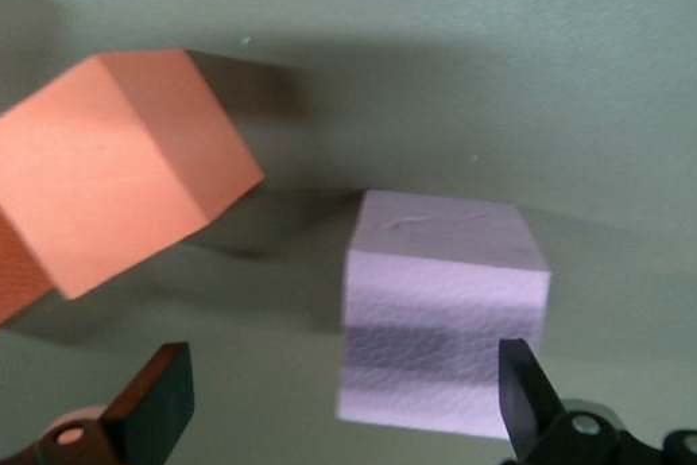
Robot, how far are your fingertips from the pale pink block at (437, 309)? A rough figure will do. I'd put it at 32 millimeters.
